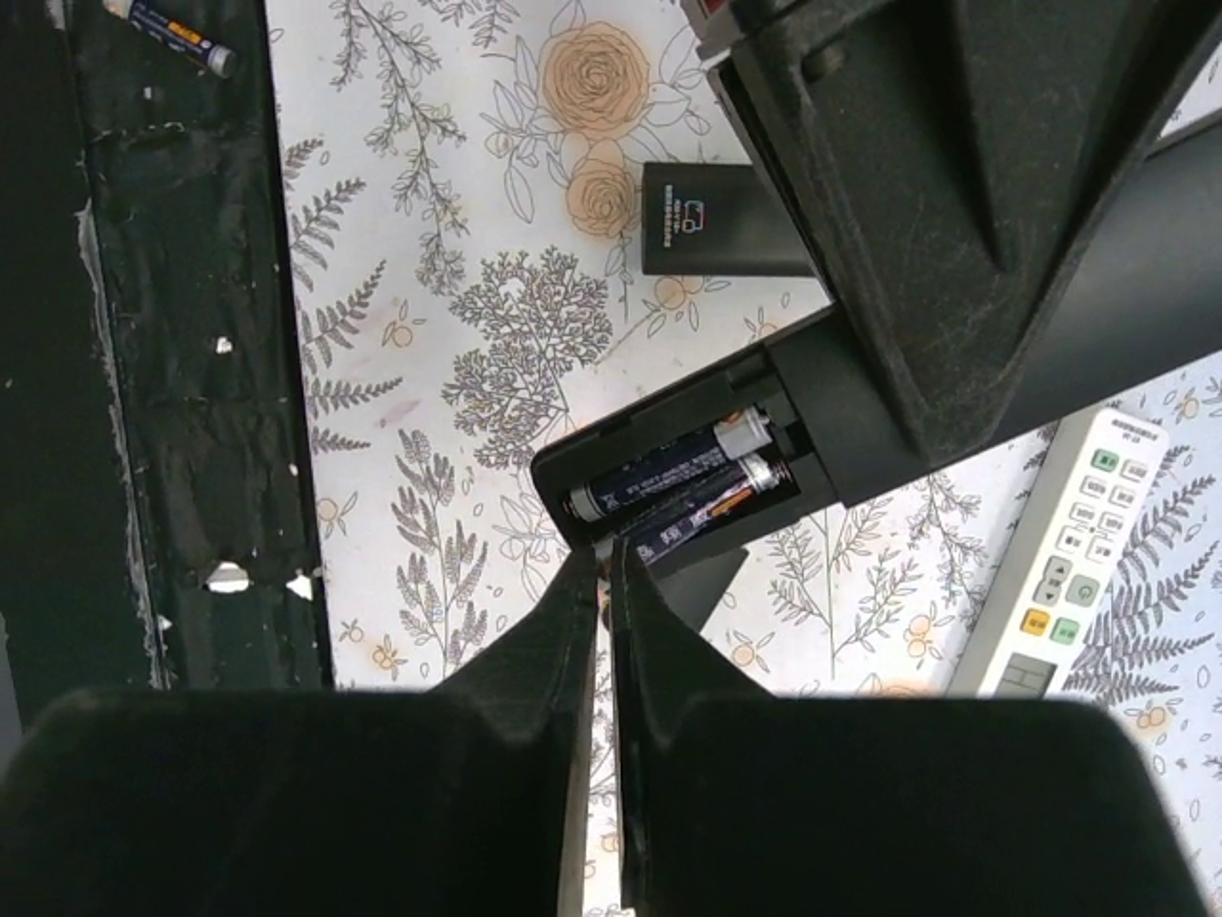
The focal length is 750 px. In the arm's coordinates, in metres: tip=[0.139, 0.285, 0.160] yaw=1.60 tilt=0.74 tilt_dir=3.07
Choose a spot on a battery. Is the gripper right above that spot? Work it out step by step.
Battery: at (690, 457)
Where the gripper would land: (602, 556)
Error right in the picture ≈ 0.017 m
Error up in the picture ≈ 0.021 m
Picture right, in the arm's axes = (cos(yaw), sin(yaw)) = (cos(1.60), sin(1.60)) = (-0.029, 1.000)
Picture up, in the arm's axes = (-sin(yaw), cos(yaw)) = (-1.000, -0.029)
Move = error right * picture right + error up * picture up = 0.017 * (-0.029, 1.000) + 0.021 * (-1.000, -0.029) = (-0.021, 0.016) m
Goal = tip + move = (0.139, 0.285) + (-0.021, 0.016) = (0.118, 0.301) m
Distance to move = sqrt((-0.021)^2 + 0.016^2) = 0.026 m
Lined up (within 0.02 m)? 0.026 >= 0.02, so no
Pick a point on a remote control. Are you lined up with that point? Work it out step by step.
Remote control: at (1104, 453)
Where the gripper would land: (602, 556)
Error right in the picture ≈ 0.204 m
Error up in the picture ≈ 0.004 m
Picture right, in the arm's axes = (cos(yaw), sin(yaw)) = (cos(1.60), sin(1.60)) = (-0.029, 1.000)
Picture up, in the arm's axes = (-sin(yaw), cos(yaw)) = (-1.000, -0.029)
Move = error right * picture right + error up * picture up = 0.204 * (-0.029, 1.000) + 0.004 * (-1.000, -0.029) = (-0.010, 0.204) m
Goal = tip + move = (0.139, 0.285) + (-0.010, 0.204) = (0.129, 0.489) m
Distance to move = sqrt((-0.010)^2 + 0.204^2) = 0.204 m
Lined up (within 0.02 m)? 0.204 >= 0.02, so no
